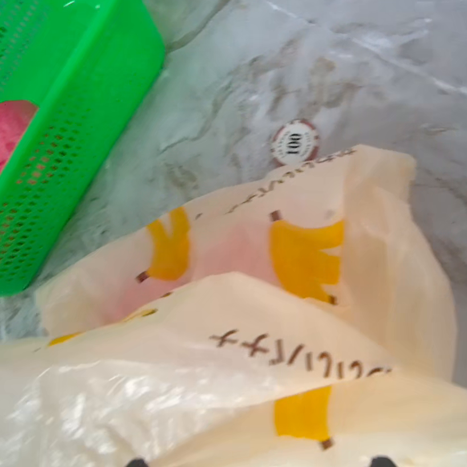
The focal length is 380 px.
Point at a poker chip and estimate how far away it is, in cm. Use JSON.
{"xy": [296, 138], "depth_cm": 31.6}
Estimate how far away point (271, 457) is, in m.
0.140
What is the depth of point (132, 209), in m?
0.376
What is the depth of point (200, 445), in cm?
14.9
